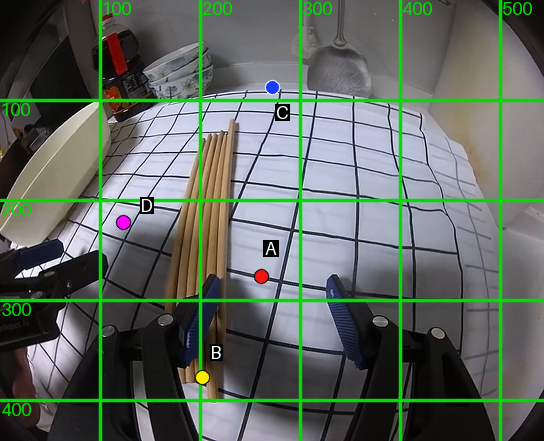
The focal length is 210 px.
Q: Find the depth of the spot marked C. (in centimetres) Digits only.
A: 30.4
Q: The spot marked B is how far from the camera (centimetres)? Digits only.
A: 9.6
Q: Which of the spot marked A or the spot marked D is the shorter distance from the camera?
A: spot marked A
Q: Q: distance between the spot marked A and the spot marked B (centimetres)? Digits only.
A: 7.6
